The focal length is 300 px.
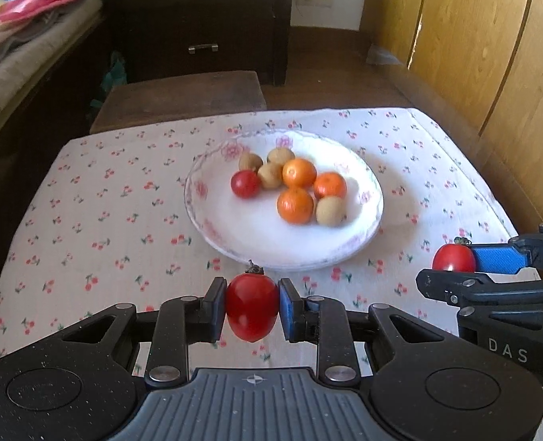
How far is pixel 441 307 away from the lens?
0.231m

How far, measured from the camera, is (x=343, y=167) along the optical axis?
31.3 centimetres

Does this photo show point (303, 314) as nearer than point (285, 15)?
Yes

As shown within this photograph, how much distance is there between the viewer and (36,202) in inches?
10.94

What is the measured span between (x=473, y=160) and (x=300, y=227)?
76.1cm

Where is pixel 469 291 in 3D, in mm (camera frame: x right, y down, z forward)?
(97, 34, 119)

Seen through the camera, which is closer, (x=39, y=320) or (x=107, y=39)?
(x=39, y=320)

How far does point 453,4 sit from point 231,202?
3.037 ft

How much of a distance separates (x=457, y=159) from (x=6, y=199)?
2.013 feet

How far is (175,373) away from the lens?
0.200ft

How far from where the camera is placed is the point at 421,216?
0.296 meters

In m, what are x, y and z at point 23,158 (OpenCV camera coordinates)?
(-0.354, -0.089, 0.311)

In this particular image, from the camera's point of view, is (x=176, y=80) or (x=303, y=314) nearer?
(x=303, y=314)

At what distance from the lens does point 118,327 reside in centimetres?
7.7

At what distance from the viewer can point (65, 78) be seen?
43.3cm

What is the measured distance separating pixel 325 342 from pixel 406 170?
32.3 cm

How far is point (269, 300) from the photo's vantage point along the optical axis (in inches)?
5.52

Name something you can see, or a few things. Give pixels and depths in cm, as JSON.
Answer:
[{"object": "red tomato", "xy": [251, 312], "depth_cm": 13.6}, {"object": "small tomato", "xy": [245, 183], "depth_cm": 28.1}, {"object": "white flowered plate", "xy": [215, 226], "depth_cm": 25.9}]
